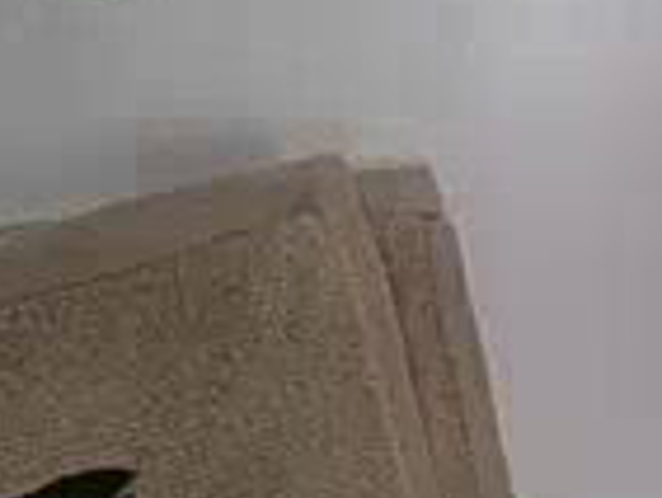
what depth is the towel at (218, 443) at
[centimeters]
Its depth is about 24.9cm.

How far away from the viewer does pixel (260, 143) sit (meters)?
Maybe 0.267m.

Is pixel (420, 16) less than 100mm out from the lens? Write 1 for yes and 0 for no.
0

